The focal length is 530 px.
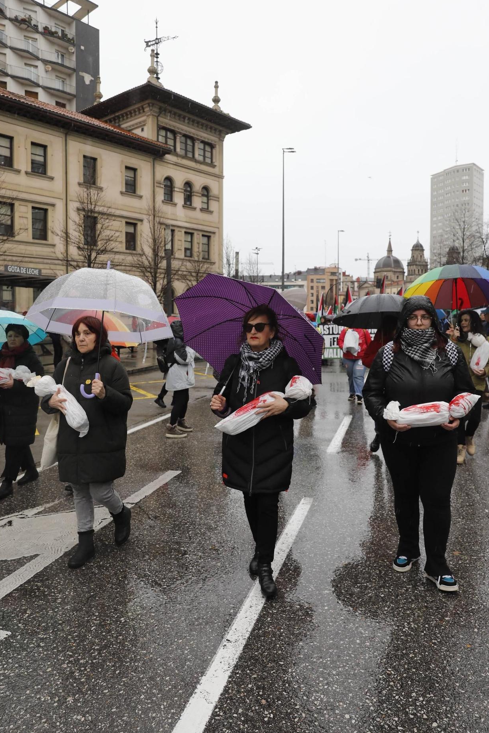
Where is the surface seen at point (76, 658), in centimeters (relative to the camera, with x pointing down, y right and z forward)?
(160, -92, 293)

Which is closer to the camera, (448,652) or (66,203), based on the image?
(448,652)

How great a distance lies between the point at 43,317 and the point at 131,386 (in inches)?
360

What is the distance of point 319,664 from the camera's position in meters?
2.86

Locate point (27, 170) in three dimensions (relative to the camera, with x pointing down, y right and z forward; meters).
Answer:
(-10.96, -12.13, 29.36)

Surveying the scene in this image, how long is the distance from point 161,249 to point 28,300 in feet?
29.2

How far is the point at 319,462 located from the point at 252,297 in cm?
384

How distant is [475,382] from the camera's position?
731 cm

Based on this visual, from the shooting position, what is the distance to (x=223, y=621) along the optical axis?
328 cm

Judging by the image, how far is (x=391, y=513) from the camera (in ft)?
16.8

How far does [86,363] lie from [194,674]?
90.9 inches

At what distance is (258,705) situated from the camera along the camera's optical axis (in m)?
2.56

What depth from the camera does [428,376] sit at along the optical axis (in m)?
3.53

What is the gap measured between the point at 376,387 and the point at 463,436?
144 inches

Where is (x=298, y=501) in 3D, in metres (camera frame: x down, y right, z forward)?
(1.40, 0.56, 5.50)

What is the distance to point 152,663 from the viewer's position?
2.89 metres

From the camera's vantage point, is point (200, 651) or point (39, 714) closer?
point (39, 714)

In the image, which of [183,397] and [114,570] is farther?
[183,397]

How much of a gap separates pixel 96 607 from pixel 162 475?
296 cm

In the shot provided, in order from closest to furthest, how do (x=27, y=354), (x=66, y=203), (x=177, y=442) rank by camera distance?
1. (x=27, y=354)
2. (x=177, y=442)
3. (x=66, y=203)

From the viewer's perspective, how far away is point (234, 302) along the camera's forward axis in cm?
386

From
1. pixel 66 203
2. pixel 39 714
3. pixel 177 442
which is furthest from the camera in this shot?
pixel 66 203

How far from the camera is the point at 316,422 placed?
958cm
